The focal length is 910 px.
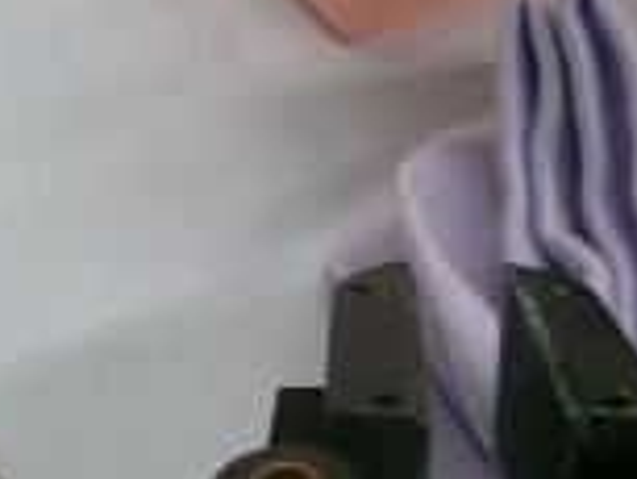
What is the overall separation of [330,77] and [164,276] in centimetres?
5.6

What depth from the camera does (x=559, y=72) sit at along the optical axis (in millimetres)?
146

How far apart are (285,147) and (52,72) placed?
40 millimetres

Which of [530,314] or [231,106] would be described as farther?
[231,106]

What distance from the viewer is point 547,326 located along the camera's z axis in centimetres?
8.6

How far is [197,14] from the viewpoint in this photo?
171mm

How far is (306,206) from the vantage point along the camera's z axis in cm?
15.4

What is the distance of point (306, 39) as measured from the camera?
17.6 centimetres

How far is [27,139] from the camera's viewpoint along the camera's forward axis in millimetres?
144

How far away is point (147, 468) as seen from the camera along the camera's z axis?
0.121 meters

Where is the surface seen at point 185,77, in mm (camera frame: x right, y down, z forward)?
(-23, -28, 161)

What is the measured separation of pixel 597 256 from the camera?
130 mm

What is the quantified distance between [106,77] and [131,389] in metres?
0.057

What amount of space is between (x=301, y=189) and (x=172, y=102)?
2.6 centimetres

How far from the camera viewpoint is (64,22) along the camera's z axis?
6.30 inches

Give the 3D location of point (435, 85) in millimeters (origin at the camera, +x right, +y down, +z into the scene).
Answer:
(23, -30, 181)

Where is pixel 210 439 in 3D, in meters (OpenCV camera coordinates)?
(-0.015, 0.028, 0.126)

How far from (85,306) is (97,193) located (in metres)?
0.020
